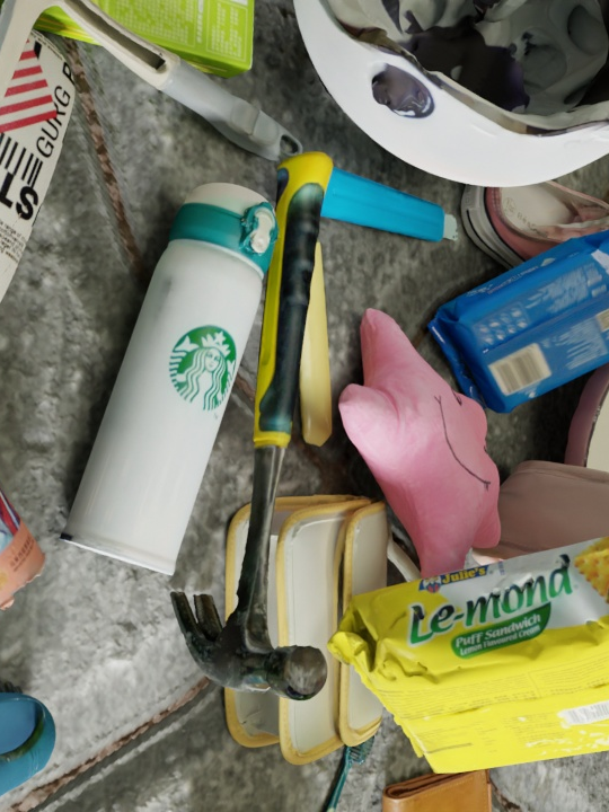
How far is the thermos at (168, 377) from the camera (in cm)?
59.6
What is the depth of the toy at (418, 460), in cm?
71.3
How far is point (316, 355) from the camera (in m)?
0.68
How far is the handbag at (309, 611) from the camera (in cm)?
69.5
